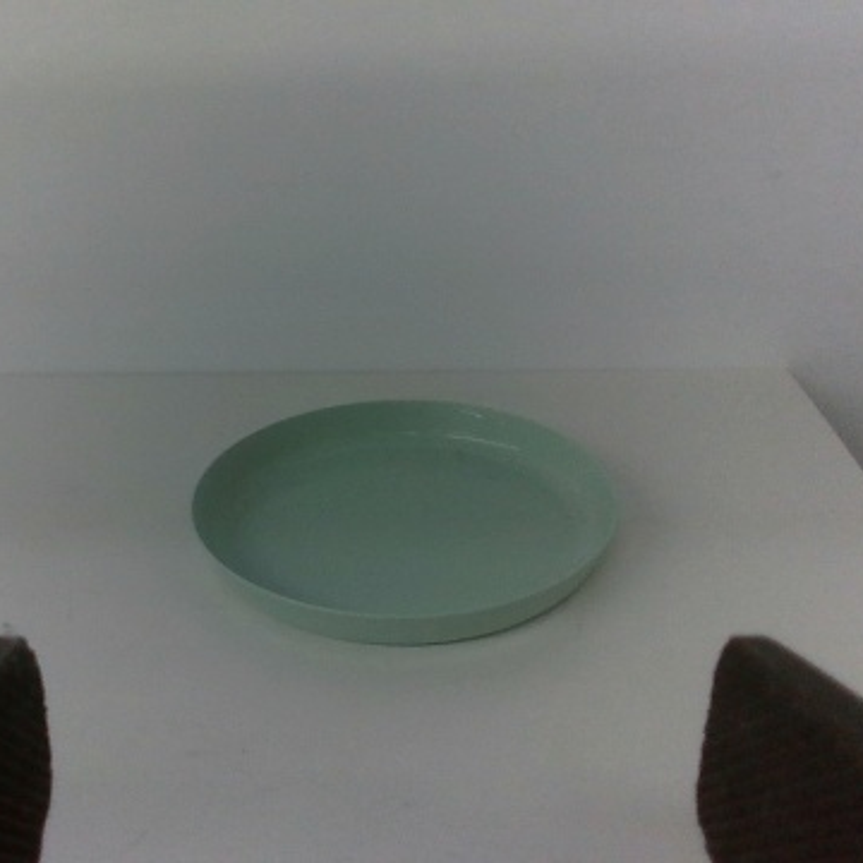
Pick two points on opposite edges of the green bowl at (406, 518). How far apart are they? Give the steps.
Physical span ≈ 18.3 cm
Edges: (195, 522), (614, 522)
Span in the image = 614 - 195 = 419 px
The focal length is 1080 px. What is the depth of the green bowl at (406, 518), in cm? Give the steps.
Depth = focal length · physical span / span in the image = 1080 · 18.3 / 419 = 47.2 cm
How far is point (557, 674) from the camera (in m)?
0.40
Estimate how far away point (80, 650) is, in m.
0.42
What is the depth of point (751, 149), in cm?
58.1
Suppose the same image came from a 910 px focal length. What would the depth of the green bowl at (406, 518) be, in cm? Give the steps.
Depth = focal length · physical span / span in the image = 910 · 18.3 / 419 = 39.7 cm
